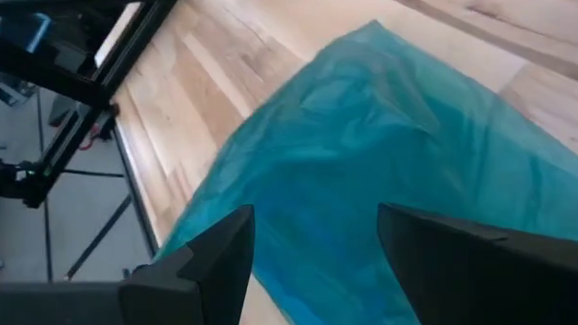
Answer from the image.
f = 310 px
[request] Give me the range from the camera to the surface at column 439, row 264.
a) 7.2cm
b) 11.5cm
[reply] a
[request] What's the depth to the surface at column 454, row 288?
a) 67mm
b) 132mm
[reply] a
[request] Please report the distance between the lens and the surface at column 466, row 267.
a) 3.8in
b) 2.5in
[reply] b
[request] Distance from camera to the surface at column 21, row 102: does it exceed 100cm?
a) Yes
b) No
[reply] a
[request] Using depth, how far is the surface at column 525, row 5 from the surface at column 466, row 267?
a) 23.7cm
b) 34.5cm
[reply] a
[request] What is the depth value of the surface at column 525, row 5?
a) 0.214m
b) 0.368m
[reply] a
